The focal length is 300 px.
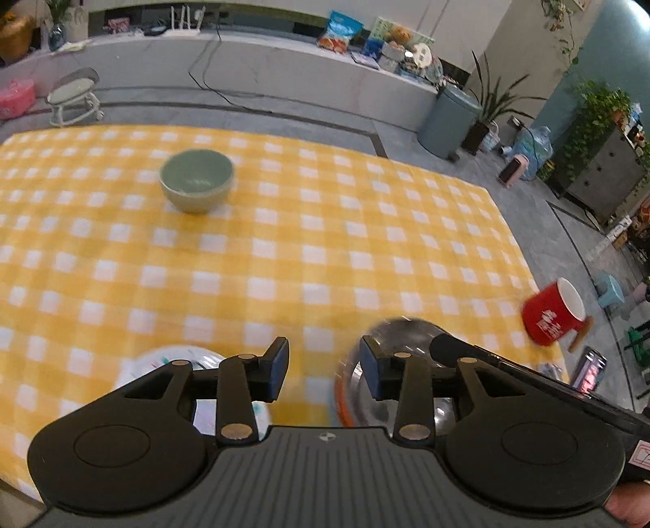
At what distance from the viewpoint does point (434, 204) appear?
518mm

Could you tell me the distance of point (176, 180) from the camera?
33.9 cm

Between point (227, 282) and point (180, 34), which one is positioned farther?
point (180, 34)

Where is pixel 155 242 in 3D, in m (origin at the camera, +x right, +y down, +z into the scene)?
(-0.198, -0.034, 0.312)

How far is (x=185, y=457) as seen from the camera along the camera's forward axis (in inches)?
1.85

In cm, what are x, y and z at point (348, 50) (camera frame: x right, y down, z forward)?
(13.0, -126.0, 139.8)

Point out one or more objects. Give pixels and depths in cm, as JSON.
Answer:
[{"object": "small round emblem", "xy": [324, 436], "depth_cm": 5.8}]

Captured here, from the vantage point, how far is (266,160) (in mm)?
448

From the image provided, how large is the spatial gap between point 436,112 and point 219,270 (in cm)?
157.0

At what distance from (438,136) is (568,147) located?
1.486 m

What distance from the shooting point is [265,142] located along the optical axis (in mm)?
478

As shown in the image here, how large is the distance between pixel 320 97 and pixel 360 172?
3.956 ft

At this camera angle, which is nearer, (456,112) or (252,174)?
(252,174)

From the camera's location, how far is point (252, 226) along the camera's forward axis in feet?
1.200

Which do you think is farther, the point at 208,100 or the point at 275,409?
the point at 208,100

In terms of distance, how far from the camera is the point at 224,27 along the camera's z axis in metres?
1.186

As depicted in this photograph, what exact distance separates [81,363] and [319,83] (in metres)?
1.586

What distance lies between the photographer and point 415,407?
0.068m
